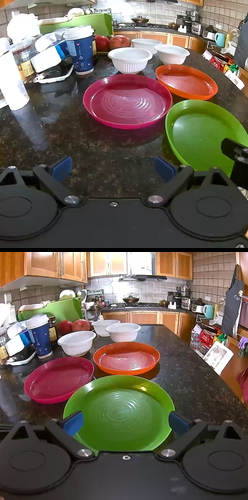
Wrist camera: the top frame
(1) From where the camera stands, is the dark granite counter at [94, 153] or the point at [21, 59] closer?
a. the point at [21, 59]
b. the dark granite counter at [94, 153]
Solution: b.
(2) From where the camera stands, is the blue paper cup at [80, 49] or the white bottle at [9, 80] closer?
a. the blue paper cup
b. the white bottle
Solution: b.
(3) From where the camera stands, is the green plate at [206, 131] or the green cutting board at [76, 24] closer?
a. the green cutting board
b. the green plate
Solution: b.
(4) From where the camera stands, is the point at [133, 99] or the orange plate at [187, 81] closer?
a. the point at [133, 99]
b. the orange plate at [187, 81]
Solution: a.
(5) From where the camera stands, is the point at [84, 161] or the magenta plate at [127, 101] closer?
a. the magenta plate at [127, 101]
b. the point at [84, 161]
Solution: b.
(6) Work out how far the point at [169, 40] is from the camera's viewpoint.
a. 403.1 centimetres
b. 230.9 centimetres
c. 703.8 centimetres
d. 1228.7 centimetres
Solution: b.
